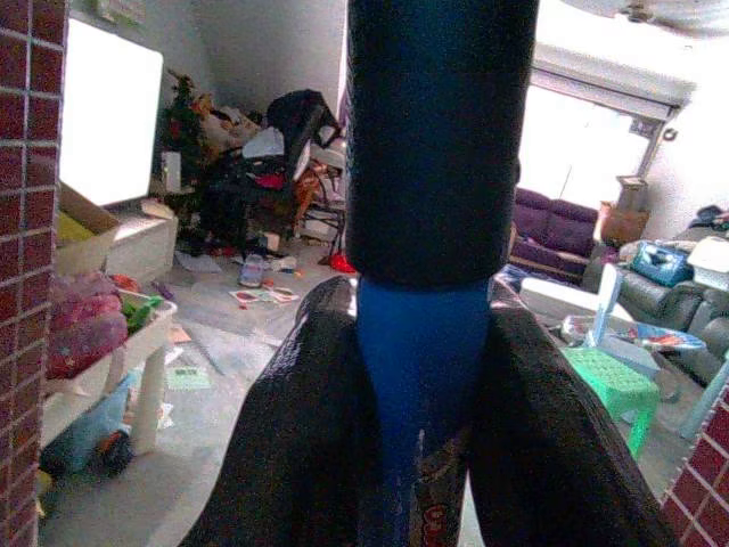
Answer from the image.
Between the spot at pixel x=436, y=332 and the spot at pixel x=23, y=250, what's closest to the camera? Answer in a sentence.
That's the spot at pixel x=436, y=332.
Between the spot at pixel x=111, y=298 and the spot at pixel x=440, y=500, what's closest to the camera? Answer in a sentence.
That's the spot at pixel x=440, y=500.
Between the spot at pixel x=696, y=505 and the spot at pixel x=352, y=350, what's closest to the camera? Answer in a sentence.
That's the spot at pixel x=352, y=350.
How far is the spot at pixel x=368, y=365 located from the spot at pixel x=111, y=298? Tell me briefly.
About 946 millimeters, straight-line.
How far back from the lens is the spot at pixel x=368, y=365? Answer in a sentence.
I'd say 68 millimeters.
